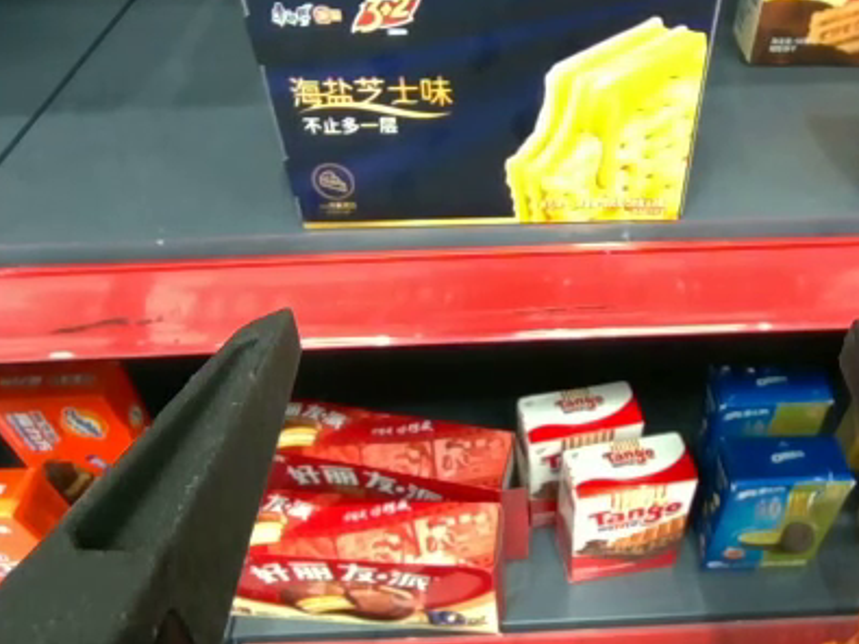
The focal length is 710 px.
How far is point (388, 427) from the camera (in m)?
0.592
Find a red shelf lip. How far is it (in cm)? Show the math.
Location: (710, 286)
Endpoints: (581, 243), (585, 337)
Span in the image = √((585 − 581)² + (337 − 243)²) = 94 px
Physical span ≈ 4.5 cm
Depth = focal length × physical span / span in the image = 710 × 4.5 / 94 = 34.0 cm
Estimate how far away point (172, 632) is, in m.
0.076
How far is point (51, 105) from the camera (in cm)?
38.5
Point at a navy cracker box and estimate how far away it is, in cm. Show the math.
Location: (488, 88)
Endpoints: (272, 97), (699, 97)
Span in the image = 699 − 272 = 427 px
Physical span ≈ 16.4 cm
Depth = focal length × physical span / span in the image = 710 × 16.4 / 427 = 27.3 cm
